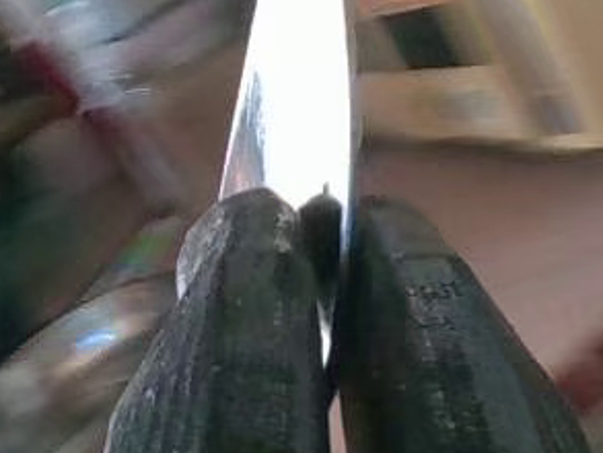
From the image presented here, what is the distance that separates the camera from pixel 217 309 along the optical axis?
0.222 feet

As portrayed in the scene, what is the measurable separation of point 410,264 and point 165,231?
572mm

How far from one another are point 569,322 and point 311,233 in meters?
0.229

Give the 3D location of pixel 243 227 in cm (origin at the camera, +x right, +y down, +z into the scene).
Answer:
(-0.6, 0.0, 7.9)

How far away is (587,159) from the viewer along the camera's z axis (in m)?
0.375

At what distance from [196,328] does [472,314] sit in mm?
24

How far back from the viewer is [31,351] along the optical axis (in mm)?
492

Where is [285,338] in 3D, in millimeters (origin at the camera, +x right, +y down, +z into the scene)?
(-1, 9, 66)

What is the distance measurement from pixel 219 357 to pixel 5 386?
0.451 m

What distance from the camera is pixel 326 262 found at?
0.089 meters

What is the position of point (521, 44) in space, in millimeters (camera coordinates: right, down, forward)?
(86, -72, 320)

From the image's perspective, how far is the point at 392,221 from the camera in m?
0.085

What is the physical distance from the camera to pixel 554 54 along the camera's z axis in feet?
1.030

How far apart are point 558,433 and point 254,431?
2.3 cm

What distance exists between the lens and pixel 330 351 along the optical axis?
0.085 m

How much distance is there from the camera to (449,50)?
36.1cm

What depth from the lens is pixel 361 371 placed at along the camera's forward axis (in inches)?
2.95
